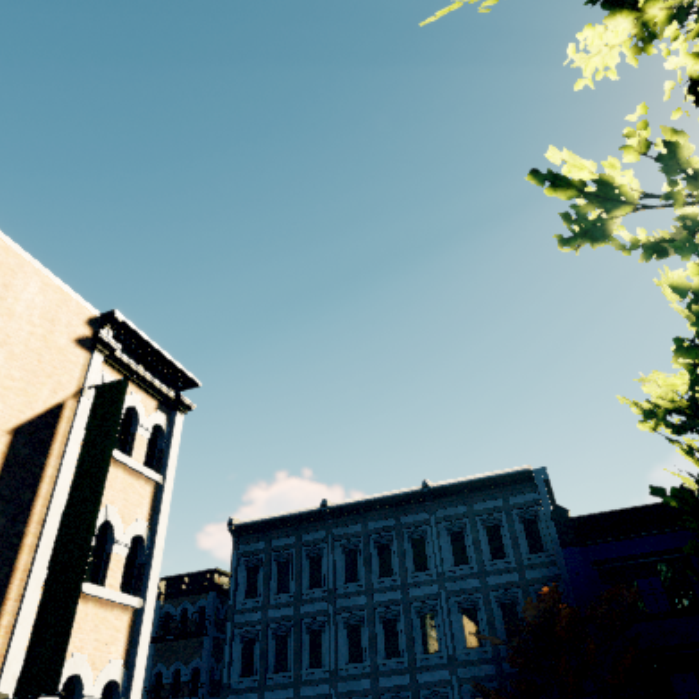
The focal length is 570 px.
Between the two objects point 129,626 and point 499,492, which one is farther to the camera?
point 499,492

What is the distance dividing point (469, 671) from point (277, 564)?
9.76m

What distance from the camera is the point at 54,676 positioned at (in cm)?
898

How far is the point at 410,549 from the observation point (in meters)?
26.8

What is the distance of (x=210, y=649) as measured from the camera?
2894 cm

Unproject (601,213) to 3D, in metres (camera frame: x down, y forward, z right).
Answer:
(-1.00, 4.01, 1.84)

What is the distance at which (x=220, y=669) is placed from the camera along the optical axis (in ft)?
98.4

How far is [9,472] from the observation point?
993 centimetres

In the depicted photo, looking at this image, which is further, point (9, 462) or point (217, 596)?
point (217, 596)

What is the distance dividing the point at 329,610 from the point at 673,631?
1349cm

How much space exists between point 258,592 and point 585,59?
28.2 m

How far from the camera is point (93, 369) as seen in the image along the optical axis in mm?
12117

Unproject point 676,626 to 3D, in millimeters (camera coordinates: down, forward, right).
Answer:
(9772, 21619, 11805)

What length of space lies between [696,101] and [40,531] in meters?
11.1

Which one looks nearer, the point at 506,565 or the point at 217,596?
the point at 506,565

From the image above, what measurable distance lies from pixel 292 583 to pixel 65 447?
761 inches

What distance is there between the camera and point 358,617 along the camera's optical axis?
26157 millimetres

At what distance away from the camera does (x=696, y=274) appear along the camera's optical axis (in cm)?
333

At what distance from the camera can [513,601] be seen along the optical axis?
2434cm

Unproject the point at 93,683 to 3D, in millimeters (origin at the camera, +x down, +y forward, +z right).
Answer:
(5723, 10961, -4432)

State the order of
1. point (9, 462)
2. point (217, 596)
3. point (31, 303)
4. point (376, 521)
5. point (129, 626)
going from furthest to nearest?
point (217, 596), point (376, 521), point (129, 626), point (31, 303), point (9, 462)

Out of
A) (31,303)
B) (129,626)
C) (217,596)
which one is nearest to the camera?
(31,303)

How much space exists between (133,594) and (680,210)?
40.3 feet
